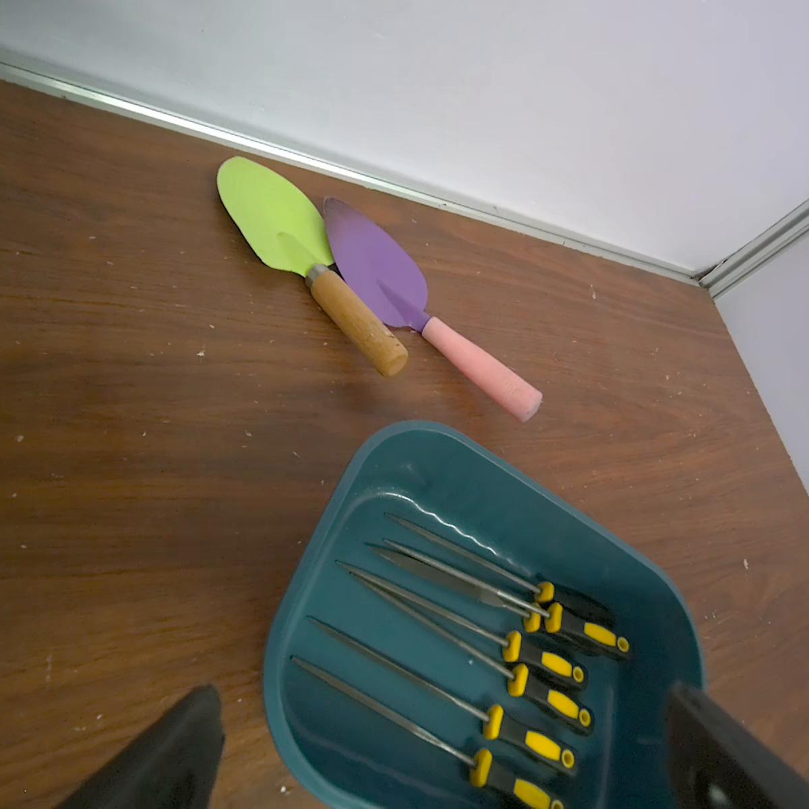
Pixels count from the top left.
Estimate the straight-line distance from the gripper tips to the purple trowel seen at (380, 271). Use cm.
31.4 cm
Estimate the straight-line distance from the gripper tips to the teal storage box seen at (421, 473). Use cm.
17.8 cm
